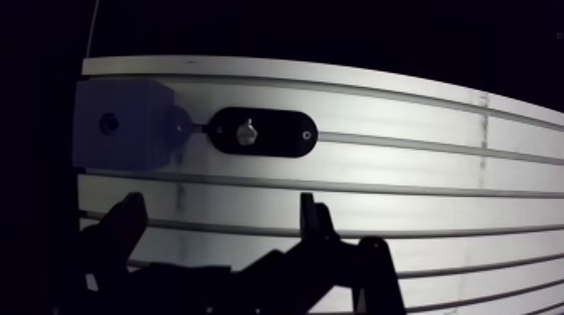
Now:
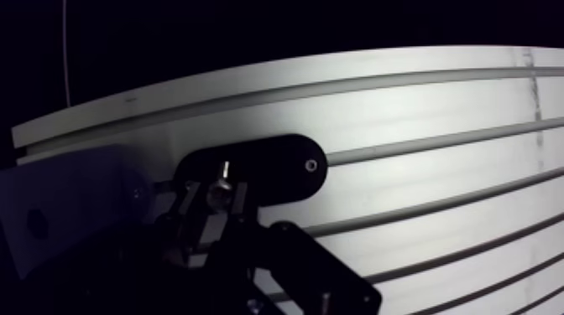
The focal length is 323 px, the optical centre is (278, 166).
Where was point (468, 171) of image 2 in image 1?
[420, 170]
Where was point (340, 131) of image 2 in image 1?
[332, 119]
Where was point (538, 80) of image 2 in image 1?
[489, 118]
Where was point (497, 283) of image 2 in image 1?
[433, 271]
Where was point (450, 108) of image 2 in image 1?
[414, 121]
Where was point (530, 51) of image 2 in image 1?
[486, 95]
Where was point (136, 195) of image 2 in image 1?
[178, 129]
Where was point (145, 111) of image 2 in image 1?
[199, 72]
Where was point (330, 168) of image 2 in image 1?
[318, 142]
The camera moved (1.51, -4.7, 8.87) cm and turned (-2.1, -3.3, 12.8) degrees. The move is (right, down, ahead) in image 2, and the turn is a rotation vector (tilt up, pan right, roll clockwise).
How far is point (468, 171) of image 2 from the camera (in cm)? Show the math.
Same point in image 1: (420, 170)
Lens distortion: too large to triangulate
Depth by eye ~ 22.7 cm
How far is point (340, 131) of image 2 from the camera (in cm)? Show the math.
Same point in image 1: (332, 119)
Lens distortion: small
Without the rotation = (332, 119) rotated by (2.1, 3.3, -12.8) degrees = (338, 93)
Shift in y = 93 - 131 = -38 px
Pixels from centre = 93 - 166 = -73 px
Depth = (focal length * move down - pixels from centre * move ahead) / shift = (323 * (-4.7) - (-73) * 8.87) / (-38) = (-1518.1 - (-647.51)) / (-38) = -870.59 / (-38) = 22.9 cm
